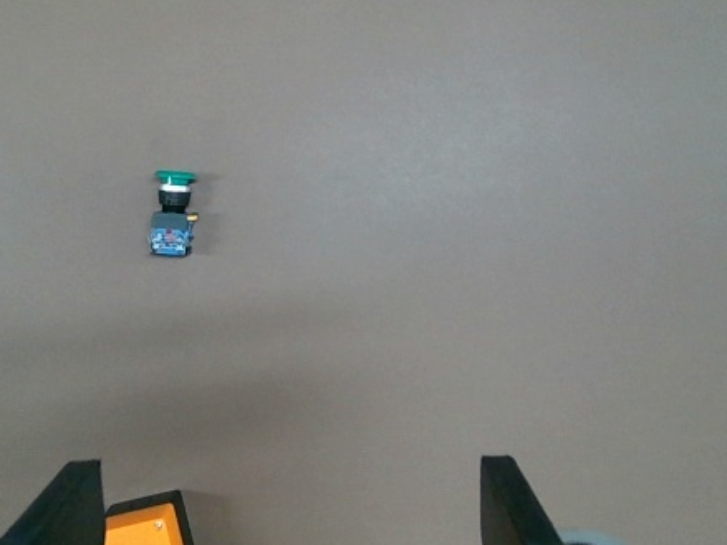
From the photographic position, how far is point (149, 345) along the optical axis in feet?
2.017

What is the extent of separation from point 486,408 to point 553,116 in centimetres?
28.8

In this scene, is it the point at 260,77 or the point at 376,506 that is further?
the point at 376,506

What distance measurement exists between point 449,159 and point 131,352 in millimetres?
357

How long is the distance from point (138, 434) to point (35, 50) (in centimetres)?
38.3

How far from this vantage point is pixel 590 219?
622mm

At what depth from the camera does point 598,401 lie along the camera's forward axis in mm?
638

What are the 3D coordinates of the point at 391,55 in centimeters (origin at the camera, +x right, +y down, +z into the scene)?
(2.6, -20.6, 60.0)

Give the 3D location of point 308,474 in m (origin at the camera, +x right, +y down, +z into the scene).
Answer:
(-0.054, 0.196, 0.632)

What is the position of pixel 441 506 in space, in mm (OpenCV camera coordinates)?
(75, 227, 641)

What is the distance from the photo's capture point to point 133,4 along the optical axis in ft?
1.920

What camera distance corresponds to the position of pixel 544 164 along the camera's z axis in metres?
0.615

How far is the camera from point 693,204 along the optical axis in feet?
2.049

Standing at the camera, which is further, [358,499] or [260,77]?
[358,499]

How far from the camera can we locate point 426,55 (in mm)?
601

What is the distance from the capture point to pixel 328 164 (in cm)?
60.7

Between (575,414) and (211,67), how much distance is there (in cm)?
48.5

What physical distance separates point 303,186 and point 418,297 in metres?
0.152

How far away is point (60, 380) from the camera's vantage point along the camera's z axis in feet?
2.013

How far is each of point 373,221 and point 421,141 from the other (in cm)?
8.8
